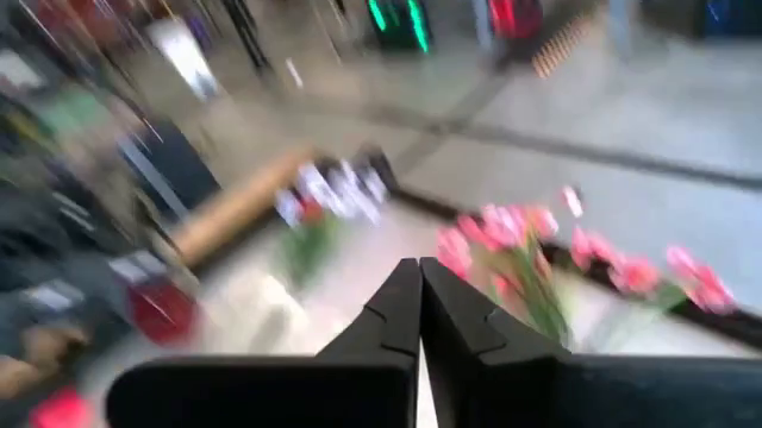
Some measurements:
What's the lateral misalignment of the red-budded flower located at <707, 291> relative to the jaws? Answer in centimetres. Roughly is fine.
right: 26
vertical gripper-frame offset to the red-budded flower located at <707, 291>? Answer in centimetres. Roughly is fine.
down: 12
Along the approach direction, how far is the red-budded flower located at <707, 291> past the fingertips? Answer in centimetres. Roughly is fine. Just the number.
18
